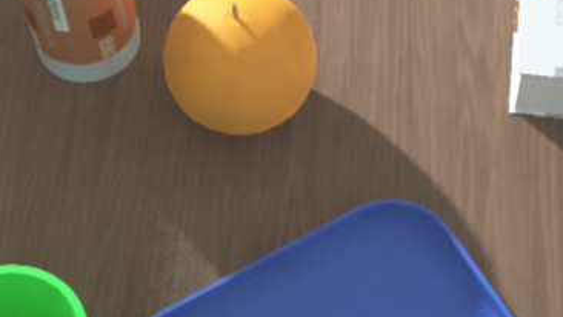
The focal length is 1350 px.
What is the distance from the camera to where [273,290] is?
24.29 inches

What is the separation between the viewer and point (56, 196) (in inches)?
25.60

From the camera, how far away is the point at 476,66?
0.678 metres

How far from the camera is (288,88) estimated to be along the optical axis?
622 millimetres

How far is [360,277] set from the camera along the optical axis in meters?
0.618
